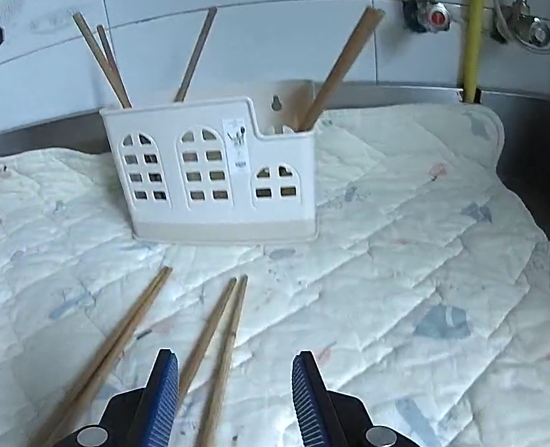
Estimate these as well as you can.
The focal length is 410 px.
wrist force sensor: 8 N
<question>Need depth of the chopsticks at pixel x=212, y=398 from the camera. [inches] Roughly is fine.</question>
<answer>9 inches</answer>
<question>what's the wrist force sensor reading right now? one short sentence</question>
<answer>The wrist force sensor reads 8 N.</answer>
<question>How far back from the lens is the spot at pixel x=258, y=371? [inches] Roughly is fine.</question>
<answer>10 inches</answer>
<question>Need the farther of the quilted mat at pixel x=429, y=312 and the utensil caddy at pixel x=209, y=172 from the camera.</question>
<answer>the utensil caddy</answer>
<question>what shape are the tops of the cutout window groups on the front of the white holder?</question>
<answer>rounded arches</answer>
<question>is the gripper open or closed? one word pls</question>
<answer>Open</answer>
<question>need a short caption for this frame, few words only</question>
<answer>Chopsticks and white holder on quilted mat</answer>
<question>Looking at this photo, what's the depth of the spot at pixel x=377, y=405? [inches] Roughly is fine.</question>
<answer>9 inches</answer>
